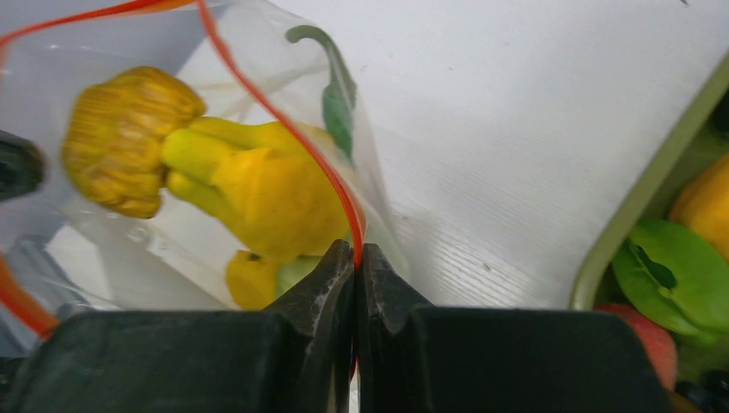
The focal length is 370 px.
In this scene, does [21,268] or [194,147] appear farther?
[21,268]

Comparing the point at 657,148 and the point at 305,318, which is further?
the point at 657,148

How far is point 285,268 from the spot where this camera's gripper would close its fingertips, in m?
0.042

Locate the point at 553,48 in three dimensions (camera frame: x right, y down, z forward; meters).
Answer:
(0.201, -0.163, 0.385)

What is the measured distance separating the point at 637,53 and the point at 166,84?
42.0 centimetres

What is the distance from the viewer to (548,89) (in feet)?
1.227

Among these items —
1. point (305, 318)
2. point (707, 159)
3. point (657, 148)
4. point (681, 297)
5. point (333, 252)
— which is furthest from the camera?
point (657, 148)

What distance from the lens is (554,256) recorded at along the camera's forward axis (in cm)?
32.6

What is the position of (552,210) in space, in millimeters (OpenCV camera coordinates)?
(175, 5, 338)

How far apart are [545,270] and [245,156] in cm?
28.7

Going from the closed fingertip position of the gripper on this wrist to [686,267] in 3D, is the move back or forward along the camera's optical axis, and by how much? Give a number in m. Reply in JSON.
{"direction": "forward", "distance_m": 0.089}

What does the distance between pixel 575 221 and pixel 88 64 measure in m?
0.600

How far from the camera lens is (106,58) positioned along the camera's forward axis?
1.602 ft

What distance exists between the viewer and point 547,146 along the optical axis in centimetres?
35.7

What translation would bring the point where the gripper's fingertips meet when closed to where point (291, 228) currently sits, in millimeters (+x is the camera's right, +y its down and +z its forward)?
(-26, -9, 4)

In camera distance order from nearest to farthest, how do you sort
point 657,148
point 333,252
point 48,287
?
point 333,252 → point 657,148 → point 48,287

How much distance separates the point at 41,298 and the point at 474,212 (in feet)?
1.855

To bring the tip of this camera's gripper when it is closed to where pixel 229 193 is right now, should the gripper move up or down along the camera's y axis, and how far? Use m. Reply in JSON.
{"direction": "up", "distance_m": 0.023}

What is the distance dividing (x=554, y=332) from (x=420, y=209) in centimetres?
34.5

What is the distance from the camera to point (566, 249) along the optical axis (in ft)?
1.063

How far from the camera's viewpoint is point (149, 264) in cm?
45.8

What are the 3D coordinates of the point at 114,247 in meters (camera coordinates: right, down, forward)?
(-0.324, 0.056, 0.482)

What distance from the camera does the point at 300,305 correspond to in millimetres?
82

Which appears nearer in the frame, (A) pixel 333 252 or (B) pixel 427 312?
(B) pixel 427 312

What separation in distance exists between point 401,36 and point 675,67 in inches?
10.92

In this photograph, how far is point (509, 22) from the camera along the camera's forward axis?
0.410 meters

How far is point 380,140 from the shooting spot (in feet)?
1.352
